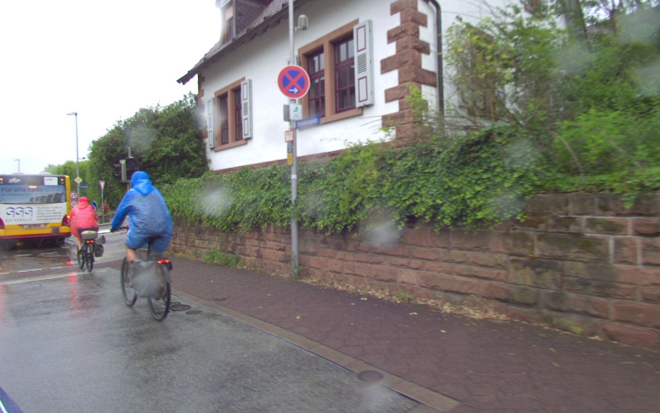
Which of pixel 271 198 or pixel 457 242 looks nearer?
pixel 457 242

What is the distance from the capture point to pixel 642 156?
189 inches

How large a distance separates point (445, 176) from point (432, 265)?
1.14 metres

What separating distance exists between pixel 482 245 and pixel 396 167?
1777 millimetres

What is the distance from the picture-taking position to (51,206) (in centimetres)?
1469

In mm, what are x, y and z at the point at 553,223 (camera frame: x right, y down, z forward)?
(2367, 173, 4371)

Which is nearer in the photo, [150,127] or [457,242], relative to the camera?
[457,242]

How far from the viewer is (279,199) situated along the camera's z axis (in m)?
7.83

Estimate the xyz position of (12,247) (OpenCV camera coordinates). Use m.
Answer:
(-11.45, 1.44, 13.95)

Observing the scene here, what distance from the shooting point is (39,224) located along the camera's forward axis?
14.4 m

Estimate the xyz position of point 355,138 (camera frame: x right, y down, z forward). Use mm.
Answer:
(570, -1493, 9061)

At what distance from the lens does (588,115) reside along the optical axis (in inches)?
232

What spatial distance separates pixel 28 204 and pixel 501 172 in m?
16.2

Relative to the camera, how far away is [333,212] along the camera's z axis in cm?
638

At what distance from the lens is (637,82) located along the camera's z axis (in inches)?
259

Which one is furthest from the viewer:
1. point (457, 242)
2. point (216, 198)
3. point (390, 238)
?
point (216, 198)

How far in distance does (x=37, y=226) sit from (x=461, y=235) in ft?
51.3

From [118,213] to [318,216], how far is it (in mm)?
30246

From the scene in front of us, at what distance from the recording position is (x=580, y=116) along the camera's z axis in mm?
6180

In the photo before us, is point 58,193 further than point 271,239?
Yes

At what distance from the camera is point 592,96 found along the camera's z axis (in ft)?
19.5

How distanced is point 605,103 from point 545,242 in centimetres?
432

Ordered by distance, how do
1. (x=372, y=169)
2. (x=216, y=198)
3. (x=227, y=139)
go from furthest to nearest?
1. (x=227, y=139)
2. (x=216, y=198)
3. (x=372, y=169)
